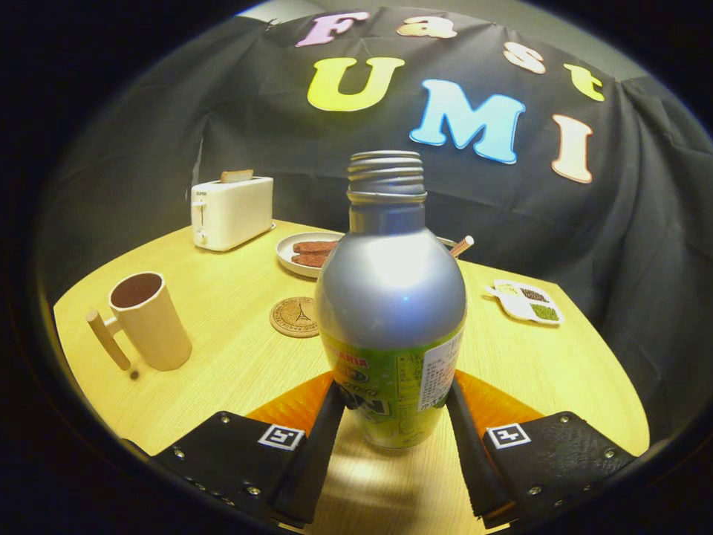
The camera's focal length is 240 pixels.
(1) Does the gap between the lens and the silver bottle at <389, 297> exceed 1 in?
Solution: Yes
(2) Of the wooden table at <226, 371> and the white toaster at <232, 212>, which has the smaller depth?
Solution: Should be the wooden table.
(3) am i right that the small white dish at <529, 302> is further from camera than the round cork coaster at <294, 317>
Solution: Yes
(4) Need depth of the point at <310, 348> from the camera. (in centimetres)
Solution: Approximately 27.8 cm.
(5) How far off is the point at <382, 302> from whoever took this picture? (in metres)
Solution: Around 0.074 m.
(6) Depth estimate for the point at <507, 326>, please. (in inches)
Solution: About 13.0 in.
